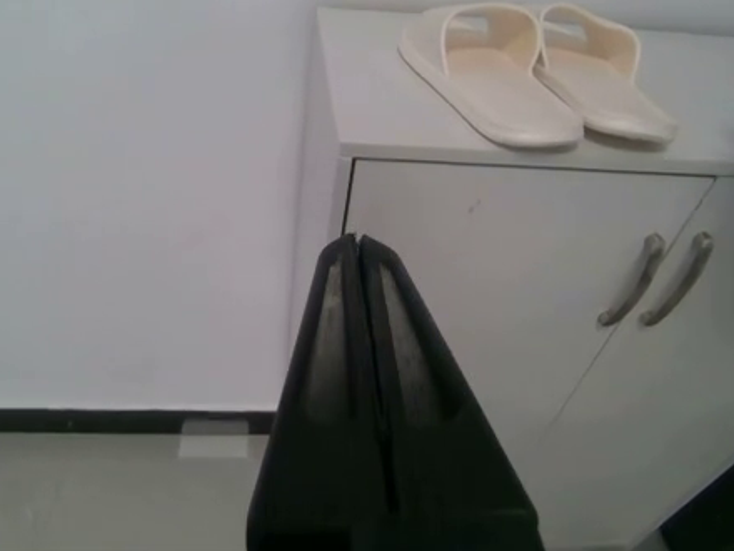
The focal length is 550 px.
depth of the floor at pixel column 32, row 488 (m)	0.860
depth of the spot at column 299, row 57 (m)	0.580
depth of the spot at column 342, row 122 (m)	0.347
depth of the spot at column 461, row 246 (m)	0.404
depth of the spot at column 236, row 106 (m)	0.603
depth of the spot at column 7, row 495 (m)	0.846
